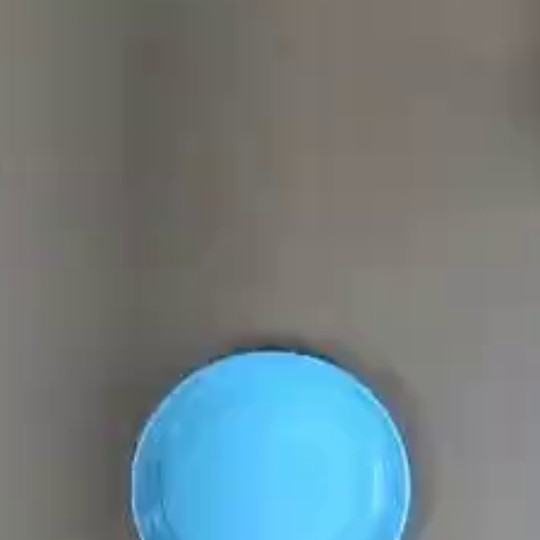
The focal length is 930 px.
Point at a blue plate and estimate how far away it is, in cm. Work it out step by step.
Location: (270, 486)
Opposite edges: (133, 487), (409, 487)
Size in the image = 409 − 133 = 276 px
Actual size ≈ 20.0 cm
Depth = focal length × actual size / size in the image = 930 × 20.0 / 276 = 67.4 cm
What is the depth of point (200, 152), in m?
0.660
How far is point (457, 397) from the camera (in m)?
0.682
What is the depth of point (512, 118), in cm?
65.7
